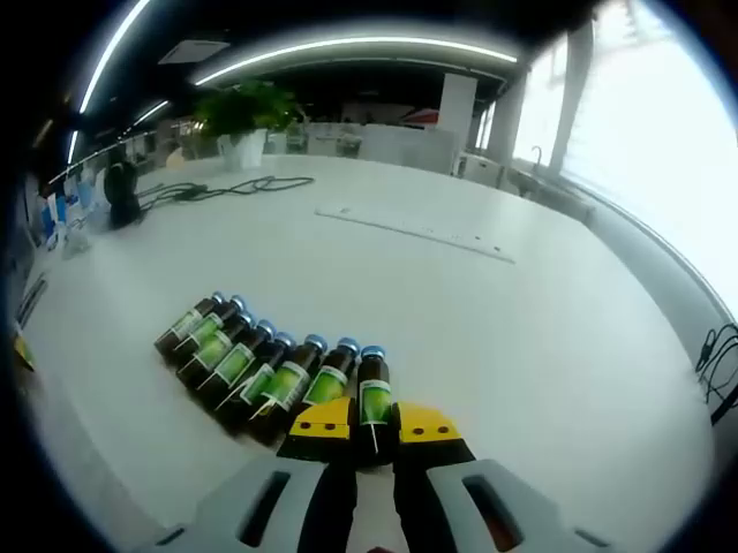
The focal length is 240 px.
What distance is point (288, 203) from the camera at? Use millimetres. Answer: 374
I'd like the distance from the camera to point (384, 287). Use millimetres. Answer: 216
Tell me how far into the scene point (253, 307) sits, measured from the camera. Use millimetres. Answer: 175
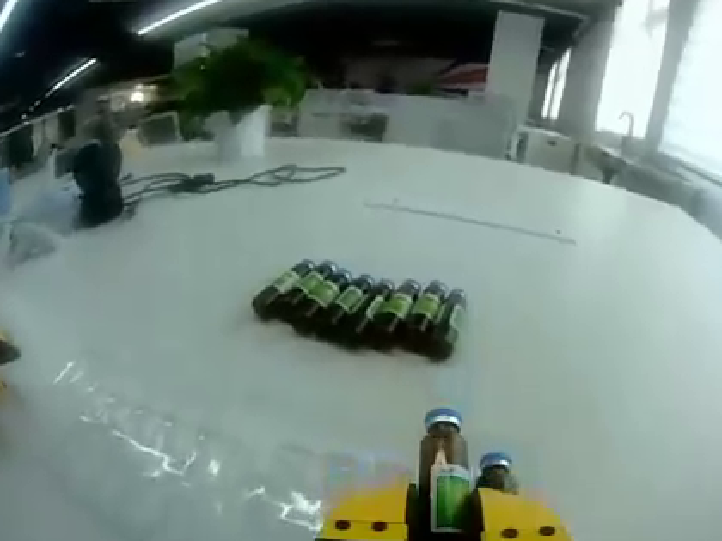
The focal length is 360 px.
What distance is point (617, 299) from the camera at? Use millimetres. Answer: 280
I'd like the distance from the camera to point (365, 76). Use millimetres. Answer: 4746
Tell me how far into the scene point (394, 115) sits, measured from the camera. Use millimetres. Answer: 1251
